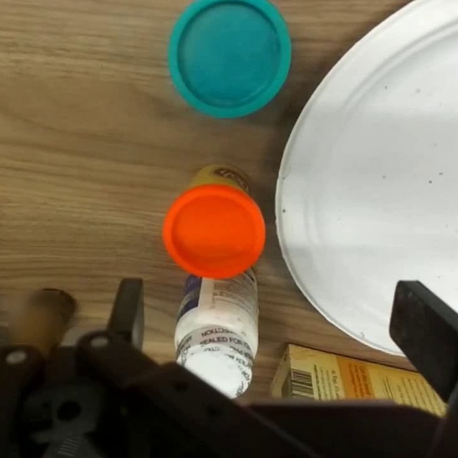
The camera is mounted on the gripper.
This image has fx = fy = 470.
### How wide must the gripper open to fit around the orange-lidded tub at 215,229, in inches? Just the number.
2.0

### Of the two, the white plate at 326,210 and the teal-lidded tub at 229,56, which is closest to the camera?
teal-lidded tub

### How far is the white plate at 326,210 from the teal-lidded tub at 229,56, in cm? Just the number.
11.4

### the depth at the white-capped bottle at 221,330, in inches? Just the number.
9.2

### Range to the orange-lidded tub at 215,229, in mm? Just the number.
233

